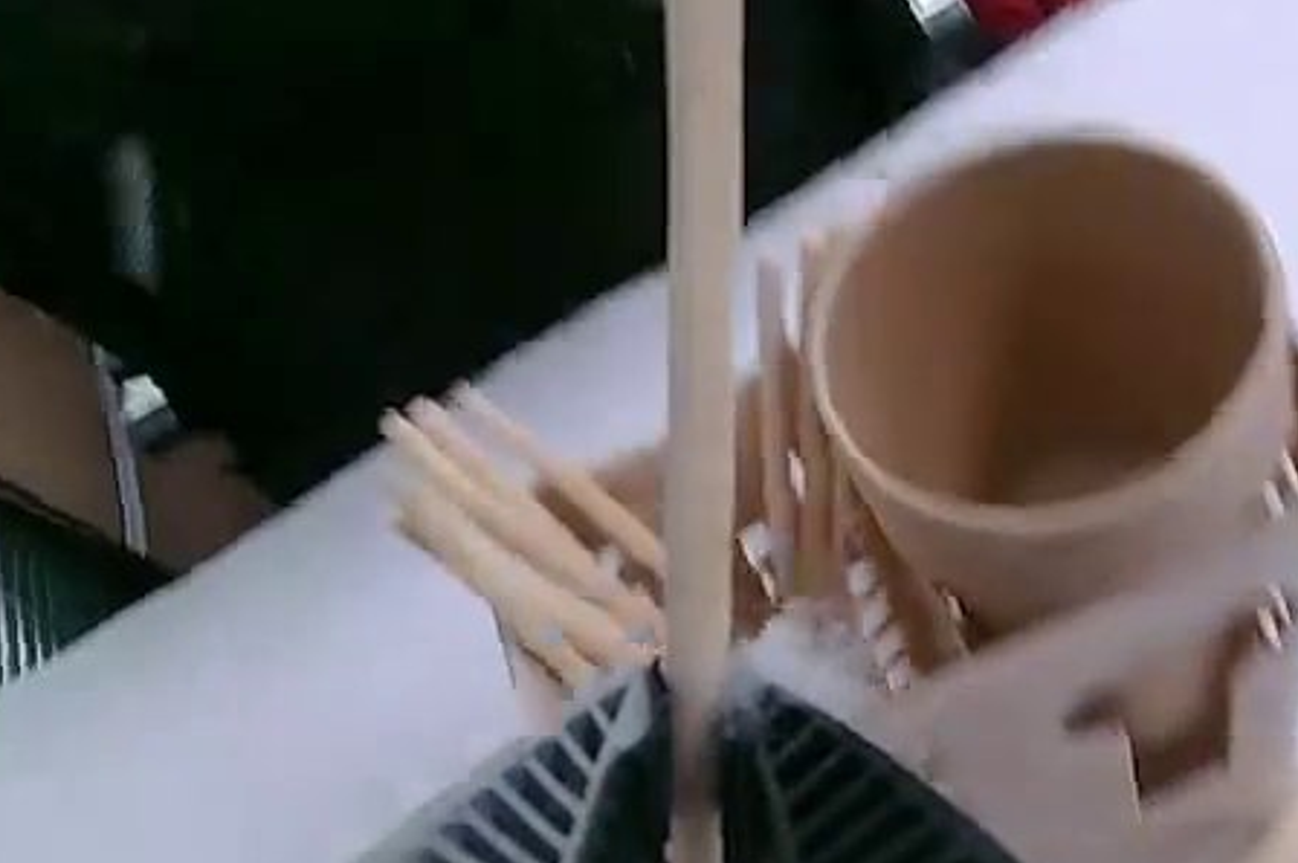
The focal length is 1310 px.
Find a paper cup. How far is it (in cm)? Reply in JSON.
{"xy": [1053, 372], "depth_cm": 26.8}
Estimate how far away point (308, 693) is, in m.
0.429
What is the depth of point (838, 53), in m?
0.679
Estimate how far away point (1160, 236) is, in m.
0.228
